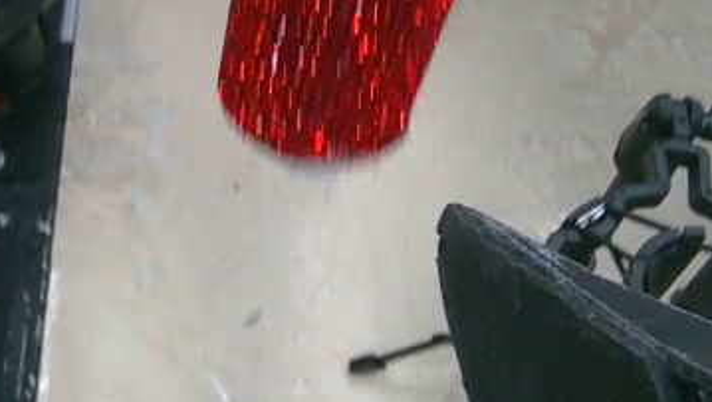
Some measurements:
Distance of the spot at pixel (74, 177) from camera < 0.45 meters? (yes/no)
No
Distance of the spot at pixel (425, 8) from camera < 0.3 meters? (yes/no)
Yes
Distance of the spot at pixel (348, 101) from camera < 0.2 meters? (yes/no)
Yes
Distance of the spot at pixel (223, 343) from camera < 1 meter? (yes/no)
Yes
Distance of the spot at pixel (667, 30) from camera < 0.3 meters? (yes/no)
No
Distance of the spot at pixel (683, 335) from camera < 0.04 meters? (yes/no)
No
